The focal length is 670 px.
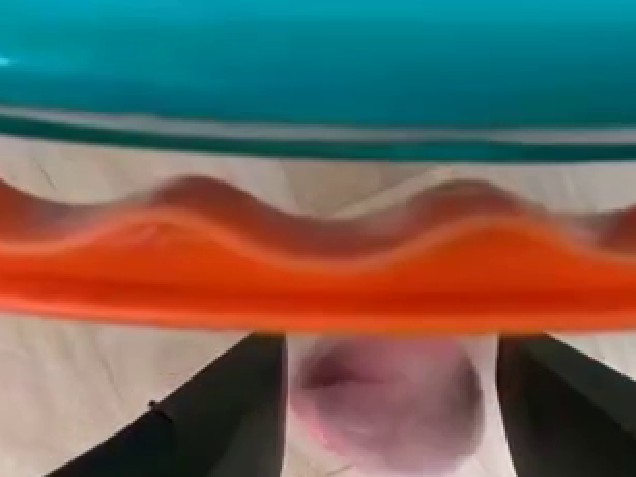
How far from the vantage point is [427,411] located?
4.85 inches

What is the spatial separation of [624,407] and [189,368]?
0.265 feet

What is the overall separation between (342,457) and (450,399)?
0.080ft

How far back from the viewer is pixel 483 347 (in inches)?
5.06

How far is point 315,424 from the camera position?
125 mm

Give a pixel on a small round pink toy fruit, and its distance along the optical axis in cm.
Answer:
[384, 403], 12.3 cm

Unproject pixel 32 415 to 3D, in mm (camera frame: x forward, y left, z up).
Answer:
(131, 56, -35)

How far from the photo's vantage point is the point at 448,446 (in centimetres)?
12.5

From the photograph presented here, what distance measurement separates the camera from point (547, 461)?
0.280ft

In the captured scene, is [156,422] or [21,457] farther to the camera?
[21,457]

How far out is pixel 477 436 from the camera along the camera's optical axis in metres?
0.127

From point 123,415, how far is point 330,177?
0.061m

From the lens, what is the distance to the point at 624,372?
127mm

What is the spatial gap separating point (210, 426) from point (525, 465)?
47 millimetres

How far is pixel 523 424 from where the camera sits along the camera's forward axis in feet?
0.304

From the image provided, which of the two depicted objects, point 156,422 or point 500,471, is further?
point 500,471

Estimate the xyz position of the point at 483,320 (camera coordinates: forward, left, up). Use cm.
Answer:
(5.0, -1.2, -0.6)
